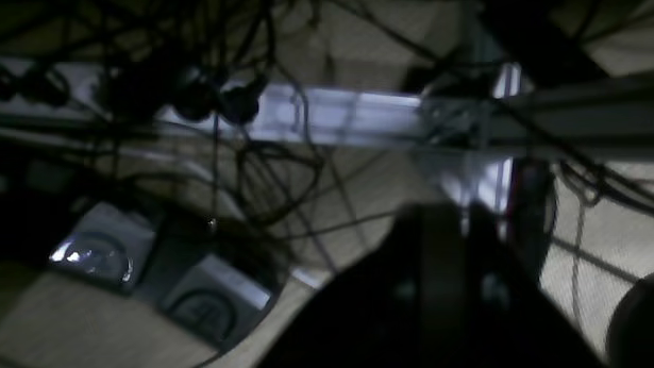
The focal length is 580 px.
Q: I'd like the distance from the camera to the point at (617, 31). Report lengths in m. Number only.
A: 0.800
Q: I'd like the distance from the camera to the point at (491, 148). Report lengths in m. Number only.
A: 0.657
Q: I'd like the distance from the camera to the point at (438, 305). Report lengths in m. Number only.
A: 0.092
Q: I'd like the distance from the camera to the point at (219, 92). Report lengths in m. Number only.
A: 0.572
